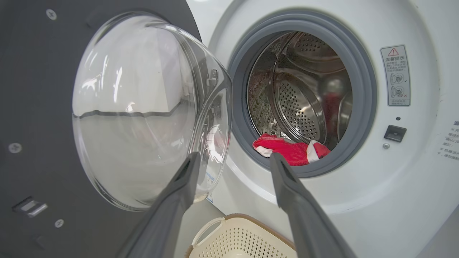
(1) Tell me: right or left, which way does the paper label sticker have to move to be centred across the width of the photo?
Solution: Left.
(2) Would a person carrying the grey rubber seal over to the paper label sticker have to move it toward the right or the left side of the photo?
Solution: Right.
